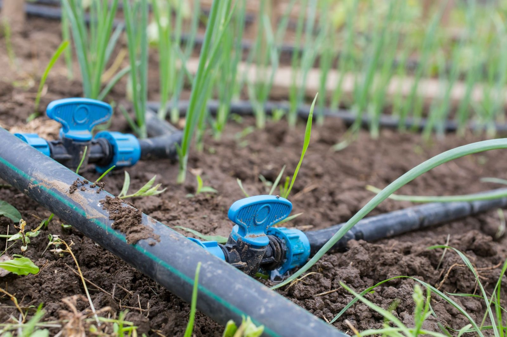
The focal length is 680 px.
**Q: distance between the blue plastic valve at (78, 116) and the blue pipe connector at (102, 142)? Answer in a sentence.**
The distance separating the blue plastic valve at (78, 116) and the blue pipe connector at (102, 142) is roughly 0.9 inches.

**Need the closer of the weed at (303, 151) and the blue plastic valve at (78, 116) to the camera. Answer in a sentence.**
Depth-wise, of the weed at (303, 151) and the blue plastic valve at (78, 116), the nearer is the weed.

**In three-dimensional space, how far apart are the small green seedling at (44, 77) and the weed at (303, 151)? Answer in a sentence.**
The real-world distance between the small green seedling at (44, 77) and the weed at (303, 151) is approximately 6.7 inches.

